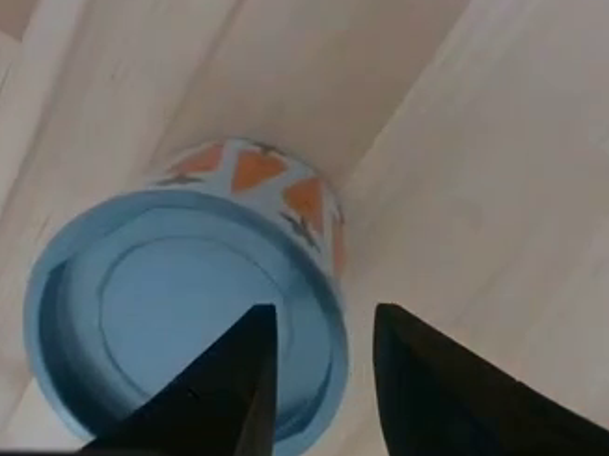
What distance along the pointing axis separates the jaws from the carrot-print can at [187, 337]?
1.0 cm
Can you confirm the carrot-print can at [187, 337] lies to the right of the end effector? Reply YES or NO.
NO
